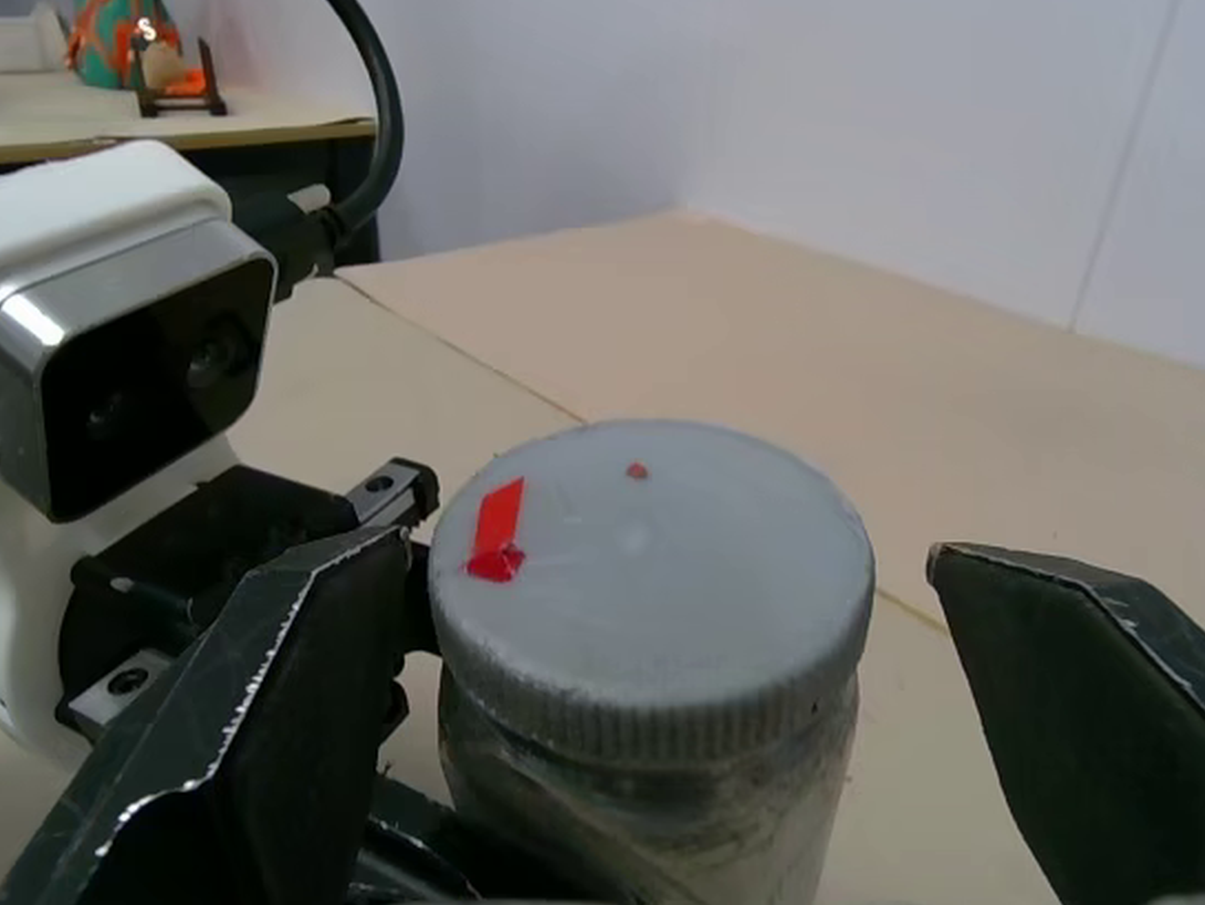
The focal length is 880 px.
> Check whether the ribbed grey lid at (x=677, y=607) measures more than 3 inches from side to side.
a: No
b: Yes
a
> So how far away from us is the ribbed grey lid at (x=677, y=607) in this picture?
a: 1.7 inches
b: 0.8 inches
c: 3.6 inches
c
